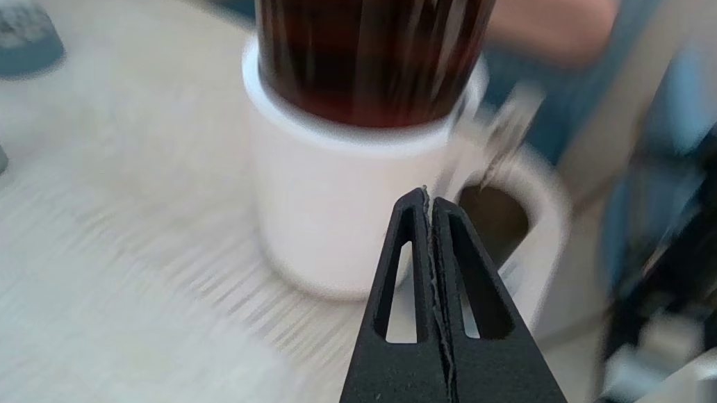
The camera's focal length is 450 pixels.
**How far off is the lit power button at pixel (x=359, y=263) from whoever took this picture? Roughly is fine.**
I can't answer that: there isn't a lit power button in the photo.

**Say the depth of the cup at pixel (x=337, y=210). Roughly is fine.**
It's about 16 in away.

